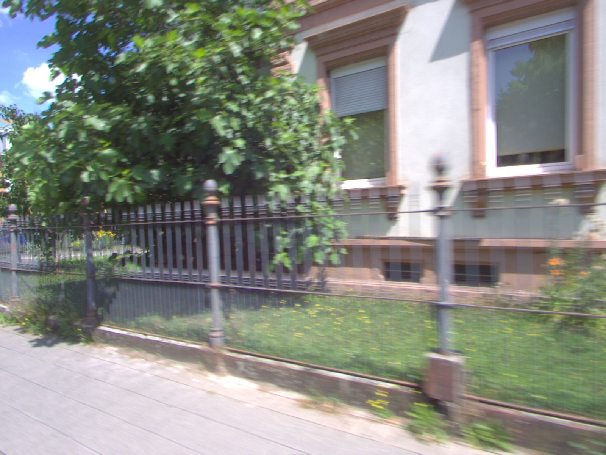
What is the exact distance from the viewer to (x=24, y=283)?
5447mm

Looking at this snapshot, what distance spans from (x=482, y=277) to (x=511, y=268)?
1.33ft

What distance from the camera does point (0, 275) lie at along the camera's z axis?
6.03m

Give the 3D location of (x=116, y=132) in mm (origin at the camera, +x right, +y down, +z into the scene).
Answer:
(-2063, -1004, 4081)

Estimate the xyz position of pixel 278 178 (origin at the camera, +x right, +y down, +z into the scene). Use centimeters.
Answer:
(-31, -59, 470)

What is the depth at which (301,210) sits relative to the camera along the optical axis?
17.3 feet

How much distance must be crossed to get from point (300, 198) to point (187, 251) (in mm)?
3435

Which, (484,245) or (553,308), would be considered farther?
(484,245)

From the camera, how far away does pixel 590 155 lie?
4.57 m

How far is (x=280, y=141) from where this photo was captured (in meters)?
5.21

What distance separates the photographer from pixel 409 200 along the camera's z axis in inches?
225

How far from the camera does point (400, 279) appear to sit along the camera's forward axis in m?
5.92

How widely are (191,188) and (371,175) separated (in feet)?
10.8

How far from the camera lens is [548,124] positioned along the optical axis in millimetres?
5090

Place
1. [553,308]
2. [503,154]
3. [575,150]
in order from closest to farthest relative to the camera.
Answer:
1. [553,308]
2. [575,150]
3. [503,154]

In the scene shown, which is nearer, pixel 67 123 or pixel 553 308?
pixel 67 123

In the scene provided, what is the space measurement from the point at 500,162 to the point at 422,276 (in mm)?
1910

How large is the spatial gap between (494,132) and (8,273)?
7.60m

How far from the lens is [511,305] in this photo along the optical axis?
4848 millimetres

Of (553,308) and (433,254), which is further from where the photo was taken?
(433,254)

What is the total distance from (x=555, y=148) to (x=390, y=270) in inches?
108

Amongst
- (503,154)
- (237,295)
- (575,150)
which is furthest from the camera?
(237,295)

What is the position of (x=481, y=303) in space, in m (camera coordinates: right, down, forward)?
(2.42, 0.99, 5.05)
